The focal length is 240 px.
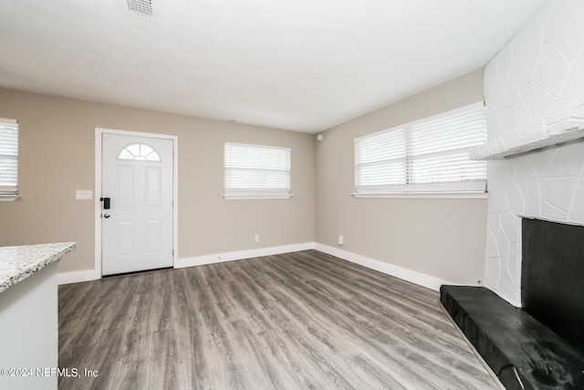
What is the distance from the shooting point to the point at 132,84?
2.88 metres

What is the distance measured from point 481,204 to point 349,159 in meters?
2.15

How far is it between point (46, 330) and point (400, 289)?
3.17m

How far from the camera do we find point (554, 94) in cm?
168

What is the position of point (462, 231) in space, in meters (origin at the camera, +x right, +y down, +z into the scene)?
(1.93, 0.42, 2.71)

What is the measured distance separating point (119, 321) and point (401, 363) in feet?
8.18

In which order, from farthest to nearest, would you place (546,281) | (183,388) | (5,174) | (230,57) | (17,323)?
(5,174)
(230,57)
(546,281)
(183,388)
(17,323)

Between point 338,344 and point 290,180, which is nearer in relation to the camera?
point 338,344

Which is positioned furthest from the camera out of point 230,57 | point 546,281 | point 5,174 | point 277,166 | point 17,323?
point 277,166

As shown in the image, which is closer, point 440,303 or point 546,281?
point 546,281

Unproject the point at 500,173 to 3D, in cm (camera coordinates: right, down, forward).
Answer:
(201, -20, 230)

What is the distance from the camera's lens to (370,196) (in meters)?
3.87

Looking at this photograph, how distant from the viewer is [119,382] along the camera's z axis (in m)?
1.51

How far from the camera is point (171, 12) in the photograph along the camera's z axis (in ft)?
5.78

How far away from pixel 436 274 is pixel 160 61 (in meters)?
3.92

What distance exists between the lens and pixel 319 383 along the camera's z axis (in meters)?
1.51

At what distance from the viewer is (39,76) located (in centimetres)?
267

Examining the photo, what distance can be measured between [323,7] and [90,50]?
2149 millimetres

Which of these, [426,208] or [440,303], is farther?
[426,208]

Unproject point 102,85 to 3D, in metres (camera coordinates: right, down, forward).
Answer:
(-2.30, -1.33, 2.89)

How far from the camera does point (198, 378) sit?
155 cm

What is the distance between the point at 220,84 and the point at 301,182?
8.89ft

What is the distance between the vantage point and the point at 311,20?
6.08 ft
